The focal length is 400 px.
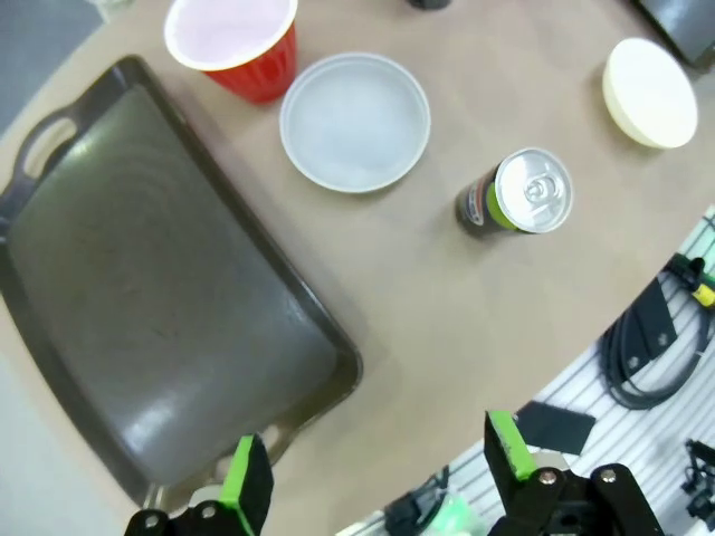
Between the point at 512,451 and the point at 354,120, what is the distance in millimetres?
284

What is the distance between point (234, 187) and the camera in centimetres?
31.8

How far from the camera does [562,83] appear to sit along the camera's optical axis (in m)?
0.295

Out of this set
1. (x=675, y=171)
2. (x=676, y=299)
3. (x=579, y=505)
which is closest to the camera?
(x=579, y=505)

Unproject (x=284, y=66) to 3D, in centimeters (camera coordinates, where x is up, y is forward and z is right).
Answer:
(16.6, 26.4, -6.0)

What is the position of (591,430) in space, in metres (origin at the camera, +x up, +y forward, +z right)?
(-0.175, 0.429, 0.282)

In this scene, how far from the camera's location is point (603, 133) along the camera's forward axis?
30.1 centimetres

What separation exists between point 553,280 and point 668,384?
30.5 centimetres

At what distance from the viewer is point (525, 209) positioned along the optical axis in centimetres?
20.4

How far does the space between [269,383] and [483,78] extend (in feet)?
1.057

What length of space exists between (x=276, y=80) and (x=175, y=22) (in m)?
0.092

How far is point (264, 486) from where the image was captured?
4.66 inches

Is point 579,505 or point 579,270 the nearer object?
point 579,505

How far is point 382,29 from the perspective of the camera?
30.1 cm

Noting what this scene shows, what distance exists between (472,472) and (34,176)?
60.3 cm

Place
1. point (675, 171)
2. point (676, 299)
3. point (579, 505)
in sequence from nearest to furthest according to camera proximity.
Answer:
point (579, 505)
point (675, 171)
point (676, 299)

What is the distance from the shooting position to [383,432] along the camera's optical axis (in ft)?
1.106

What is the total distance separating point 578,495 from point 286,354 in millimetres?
281

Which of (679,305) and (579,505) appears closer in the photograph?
(579,505)

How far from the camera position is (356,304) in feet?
1.076

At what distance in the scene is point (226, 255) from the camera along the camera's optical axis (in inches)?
12.88

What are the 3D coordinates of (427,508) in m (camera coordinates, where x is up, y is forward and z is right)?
(-0.263, 0.433, 0.074)
